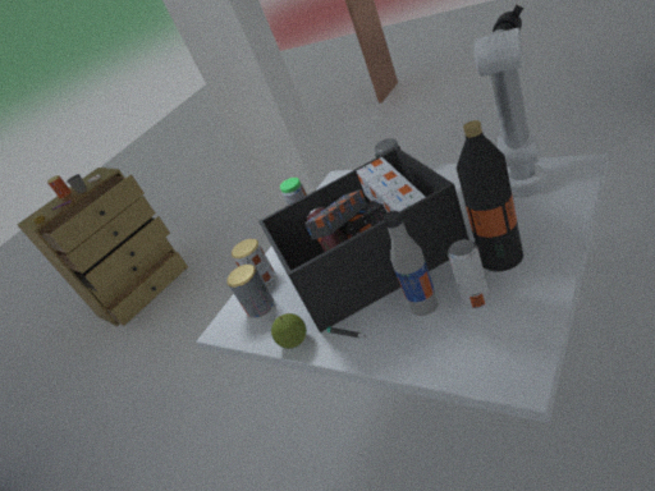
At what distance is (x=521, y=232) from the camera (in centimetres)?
112.1

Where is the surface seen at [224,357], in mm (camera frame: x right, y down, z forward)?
(-483, 525, 2423)

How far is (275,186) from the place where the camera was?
115.23 inches

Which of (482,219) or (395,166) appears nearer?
(482,219)

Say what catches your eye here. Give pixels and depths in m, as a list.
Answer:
- box (335, 215): 1.088 m
- bottle (489, 201): 0.953 m
- can (250, 290): 1.172 m

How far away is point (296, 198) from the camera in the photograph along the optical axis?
1.389 meters

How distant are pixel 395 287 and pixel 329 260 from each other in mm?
180

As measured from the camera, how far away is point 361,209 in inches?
46.22

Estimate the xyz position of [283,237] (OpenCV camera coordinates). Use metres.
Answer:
(-0.107, -0.020, 1.258)

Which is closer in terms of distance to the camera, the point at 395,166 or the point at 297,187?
the point at 395,166

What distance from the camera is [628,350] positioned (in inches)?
67.40

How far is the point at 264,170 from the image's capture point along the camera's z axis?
113.60 inches

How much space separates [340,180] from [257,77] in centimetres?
142.6

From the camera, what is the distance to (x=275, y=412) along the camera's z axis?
6.730 ft

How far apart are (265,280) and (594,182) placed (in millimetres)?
796

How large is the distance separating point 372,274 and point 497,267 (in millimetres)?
250

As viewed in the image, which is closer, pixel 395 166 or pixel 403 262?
pixel 403 262

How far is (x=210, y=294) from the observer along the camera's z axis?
287.9cm
